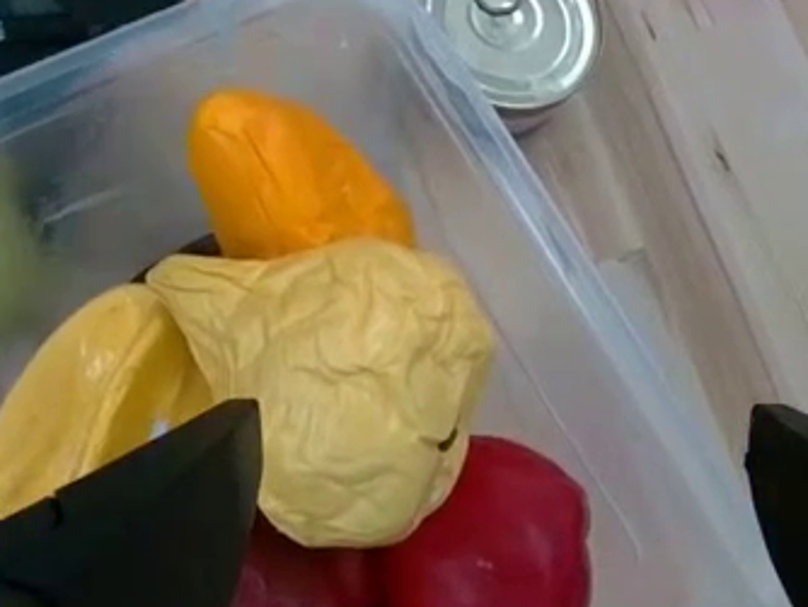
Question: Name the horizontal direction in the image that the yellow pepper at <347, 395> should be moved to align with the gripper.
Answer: right

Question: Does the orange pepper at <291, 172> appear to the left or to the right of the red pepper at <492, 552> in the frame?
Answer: left

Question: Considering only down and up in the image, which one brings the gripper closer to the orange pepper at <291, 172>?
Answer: up

